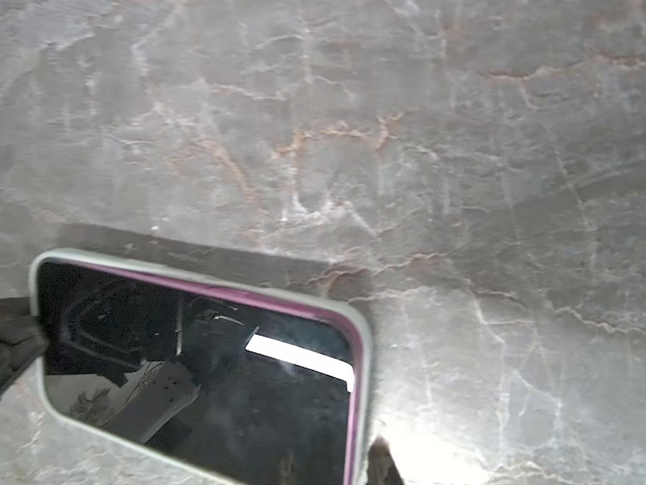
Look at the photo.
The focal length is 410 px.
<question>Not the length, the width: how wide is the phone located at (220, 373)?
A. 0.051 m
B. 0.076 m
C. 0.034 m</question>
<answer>B. 0.076 m</answer>
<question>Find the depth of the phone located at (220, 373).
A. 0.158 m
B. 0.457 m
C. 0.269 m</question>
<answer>A. 0.158 m</answer>
